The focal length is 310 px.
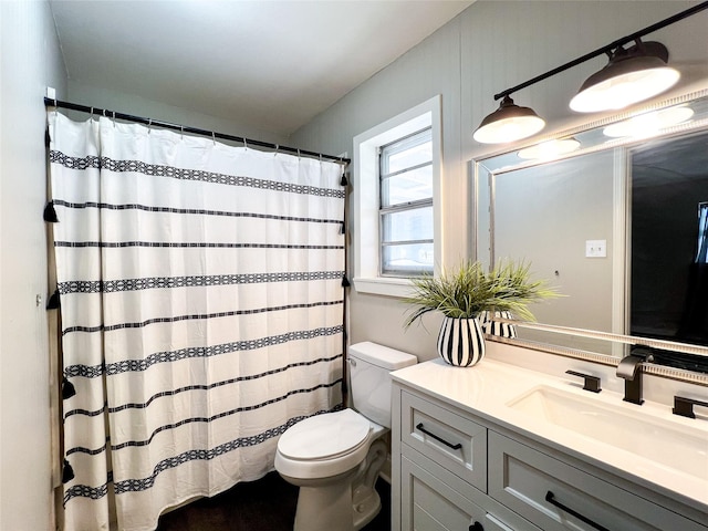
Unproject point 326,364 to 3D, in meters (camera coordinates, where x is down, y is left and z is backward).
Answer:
(0.68, 0.19, -2.14)

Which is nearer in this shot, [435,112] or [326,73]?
[435,112]

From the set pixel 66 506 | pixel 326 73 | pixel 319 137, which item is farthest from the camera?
pixel 319 137

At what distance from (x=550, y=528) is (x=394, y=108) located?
1.92 m

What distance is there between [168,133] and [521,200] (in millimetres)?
1706

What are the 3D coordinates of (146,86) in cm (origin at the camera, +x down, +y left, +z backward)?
(-122, 141, -213)

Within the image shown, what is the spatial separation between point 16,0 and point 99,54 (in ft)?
3.63

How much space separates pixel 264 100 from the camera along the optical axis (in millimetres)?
2305

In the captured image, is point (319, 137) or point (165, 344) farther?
point (319, 137)

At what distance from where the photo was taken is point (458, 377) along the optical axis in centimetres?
120

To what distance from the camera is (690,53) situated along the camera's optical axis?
89 centimetres

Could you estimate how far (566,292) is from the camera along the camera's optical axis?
3.85 feet

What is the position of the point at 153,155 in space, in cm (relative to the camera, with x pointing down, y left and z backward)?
(-54, 99, -154)

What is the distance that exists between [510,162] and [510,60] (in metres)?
0.42

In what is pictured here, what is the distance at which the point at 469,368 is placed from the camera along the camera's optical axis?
1289mm

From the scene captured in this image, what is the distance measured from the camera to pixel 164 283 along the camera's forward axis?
1.56m

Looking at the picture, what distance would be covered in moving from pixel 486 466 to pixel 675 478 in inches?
16.5

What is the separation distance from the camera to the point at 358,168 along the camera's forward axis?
6.89 ft

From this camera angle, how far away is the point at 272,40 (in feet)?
5.47

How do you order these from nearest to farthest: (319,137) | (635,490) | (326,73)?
(635,490)
(326,73)
(319,137)

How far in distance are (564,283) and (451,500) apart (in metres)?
0.86

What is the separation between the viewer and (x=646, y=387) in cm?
96

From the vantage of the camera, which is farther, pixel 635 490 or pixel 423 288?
pixel 423 288
